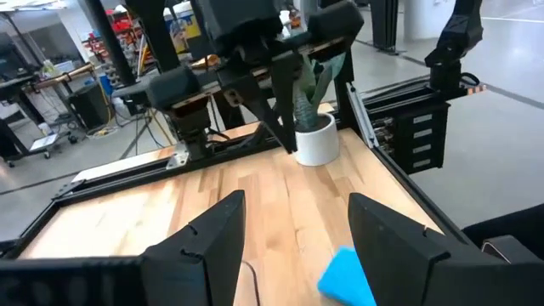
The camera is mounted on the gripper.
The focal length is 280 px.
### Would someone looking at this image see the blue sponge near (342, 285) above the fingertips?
No.

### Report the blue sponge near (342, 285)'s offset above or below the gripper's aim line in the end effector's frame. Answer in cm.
Down: 19.5 cm.

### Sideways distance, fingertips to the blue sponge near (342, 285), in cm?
Right: 6.9 cm.

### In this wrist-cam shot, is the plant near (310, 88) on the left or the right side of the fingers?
Right.

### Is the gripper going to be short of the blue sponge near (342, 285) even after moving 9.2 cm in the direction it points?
Yes.

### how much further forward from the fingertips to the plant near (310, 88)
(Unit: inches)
15.0 in.

